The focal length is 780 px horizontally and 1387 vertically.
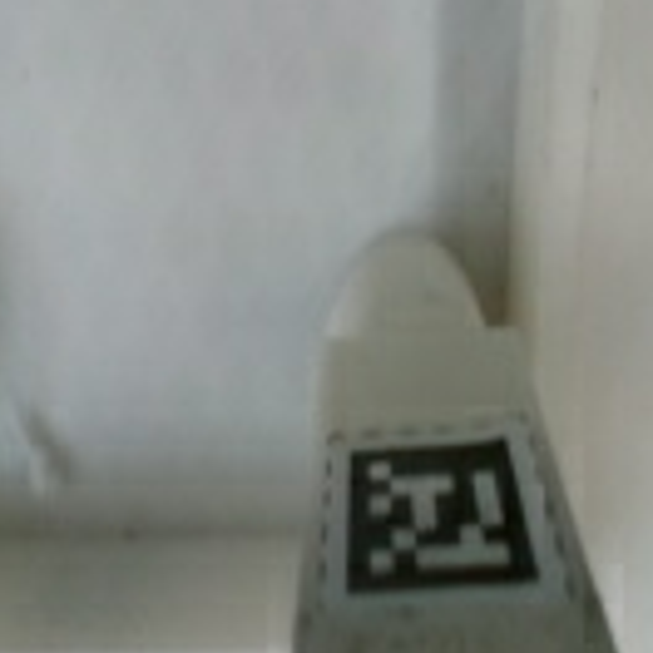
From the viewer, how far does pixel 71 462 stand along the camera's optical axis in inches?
6.36

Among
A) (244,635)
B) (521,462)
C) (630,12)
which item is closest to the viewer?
(521,462)

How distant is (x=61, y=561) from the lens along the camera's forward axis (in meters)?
0.160

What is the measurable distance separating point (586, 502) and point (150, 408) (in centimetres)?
8.5

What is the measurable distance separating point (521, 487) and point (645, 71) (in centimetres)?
5.8

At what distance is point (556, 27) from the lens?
0.119m

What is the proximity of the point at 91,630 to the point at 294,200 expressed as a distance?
5.8cm

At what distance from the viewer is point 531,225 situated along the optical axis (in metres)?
0.132

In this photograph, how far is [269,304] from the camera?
0.155 m

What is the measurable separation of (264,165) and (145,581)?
51 millimetres

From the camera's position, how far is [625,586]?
0.446ft

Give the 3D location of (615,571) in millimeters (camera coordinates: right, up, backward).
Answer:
(52, -25, -135)

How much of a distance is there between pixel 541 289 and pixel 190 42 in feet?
0.225

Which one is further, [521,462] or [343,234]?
[343,234]

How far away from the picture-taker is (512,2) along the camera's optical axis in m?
0.144

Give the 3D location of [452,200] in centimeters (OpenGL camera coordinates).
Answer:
(2.5, 1.4, -15.1)

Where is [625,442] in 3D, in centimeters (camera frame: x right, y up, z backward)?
(5.2, -1.1, -13.1)

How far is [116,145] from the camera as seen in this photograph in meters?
0.151

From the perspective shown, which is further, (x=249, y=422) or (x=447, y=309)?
(x=249, y=422)

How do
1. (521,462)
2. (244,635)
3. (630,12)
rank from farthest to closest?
(244,635) > (630,12) > (521,462)

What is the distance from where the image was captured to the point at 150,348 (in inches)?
6.19
